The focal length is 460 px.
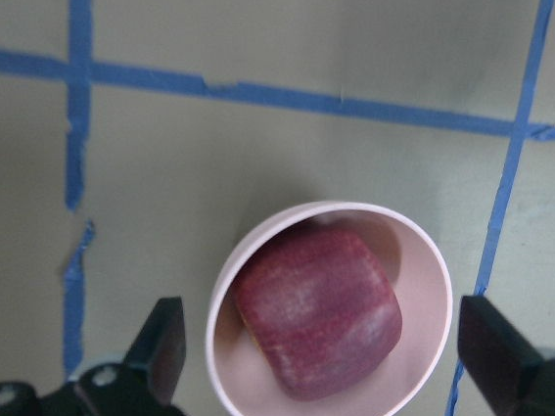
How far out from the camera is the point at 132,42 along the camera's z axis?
0.20 meters

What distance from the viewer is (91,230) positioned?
0.22 meters

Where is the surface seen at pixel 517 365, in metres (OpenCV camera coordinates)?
(0.056, 0.037, 0.107)

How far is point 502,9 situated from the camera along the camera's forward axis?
0.811 ft

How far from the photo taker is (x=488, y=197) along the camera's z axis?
27.8 cm

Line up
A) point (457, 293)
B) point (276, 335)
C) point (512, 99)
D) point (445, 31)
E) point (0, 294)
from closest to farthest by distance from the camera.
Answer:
point (276, 335)
point (0, 294)
point (445, 31)
point (512, 99)
point (457, 293)

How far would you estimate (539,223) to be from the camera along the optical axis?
0.29 m

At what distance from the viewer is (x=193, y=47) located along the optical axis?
0.21 m

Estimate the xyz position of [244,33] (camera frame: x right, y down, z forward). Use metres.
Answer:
(-0.016, -0.083, 0.217)

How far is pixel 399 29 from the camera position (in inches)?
9.27

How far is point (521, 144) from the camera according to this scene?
0.897 ft

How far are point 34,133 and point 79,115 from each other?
0.02m

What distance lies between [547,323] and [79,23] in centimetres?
34.0

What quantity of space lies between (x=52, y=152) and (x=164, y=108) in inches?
2.13

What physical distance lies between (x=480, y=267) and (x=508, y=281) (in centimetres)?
2.7

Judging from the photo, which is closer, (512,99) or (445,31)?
(445,31)

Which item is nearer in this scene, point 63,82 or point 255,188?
point 63,82

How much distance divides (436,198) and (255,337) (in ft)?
0.45

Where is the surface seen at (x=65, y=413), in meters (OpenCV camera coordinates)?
(-0.044, 0.043, 0.097)

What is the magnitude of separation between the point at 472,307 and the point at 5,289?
205mm

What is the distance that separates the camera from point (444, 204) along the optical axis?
0.27m

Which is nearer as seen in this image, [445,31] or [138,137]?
[138,137]

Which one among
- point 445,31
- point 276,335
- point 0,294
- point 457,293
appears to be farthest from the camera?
point 457,293
